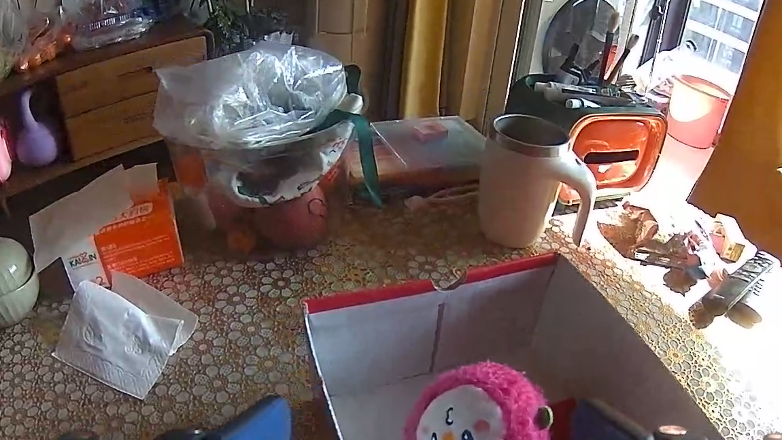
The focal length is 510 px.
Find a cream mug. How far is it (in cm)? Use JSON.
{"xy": [524, 181], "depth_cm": 50.3}
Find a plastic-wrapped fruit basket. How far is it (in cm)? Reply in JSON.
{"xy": [261, 113], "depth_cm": 39.2}
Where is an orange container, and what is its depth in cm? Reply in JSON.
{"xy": [621, 148], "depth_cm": 60.8}
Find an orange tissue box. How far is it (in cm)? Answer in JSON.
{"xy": [132, 237], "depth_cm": 42.5}
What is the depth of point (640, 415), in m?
0.326
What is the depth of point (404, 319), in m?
0.357
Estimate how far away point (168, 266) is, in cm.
47.0
